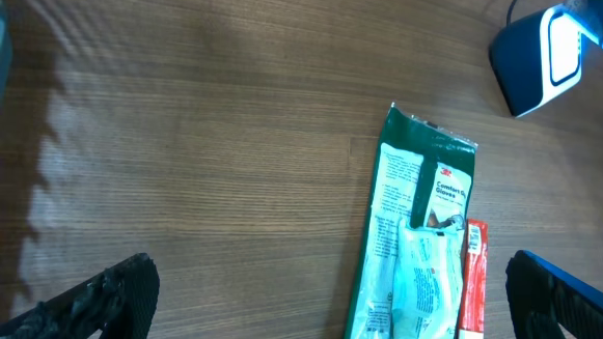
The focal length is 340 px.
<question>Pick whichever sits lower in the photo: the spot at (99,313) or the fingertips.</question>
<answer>The spot at (99,313)</answer>
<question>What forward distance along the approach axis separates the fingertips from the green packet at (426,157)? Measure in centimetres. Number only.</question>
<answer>26.2</answer>
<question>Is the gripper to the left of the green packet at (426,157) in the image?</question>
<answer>Yes</answer>
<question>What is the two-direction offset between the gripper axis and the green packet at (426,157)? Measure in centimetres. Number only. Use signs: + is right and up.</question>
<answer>(10.2, -9.5)</answer>
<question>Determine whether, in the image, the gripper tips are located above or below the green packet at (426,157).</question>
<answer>Below</answer>
